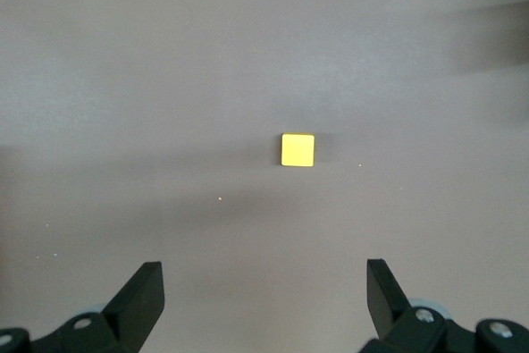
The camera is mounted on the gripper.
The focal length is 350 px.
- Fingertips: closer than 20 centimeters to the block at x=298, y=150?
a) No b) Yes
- a)
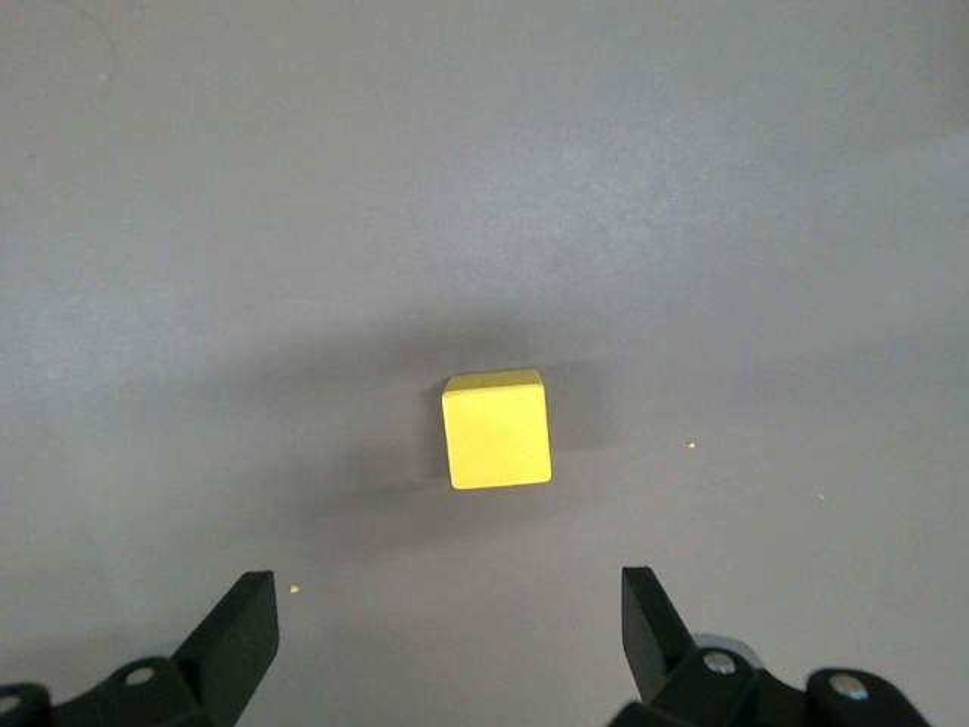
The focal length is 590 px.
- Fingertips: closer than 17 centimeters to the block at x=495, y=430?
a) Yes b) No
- a)
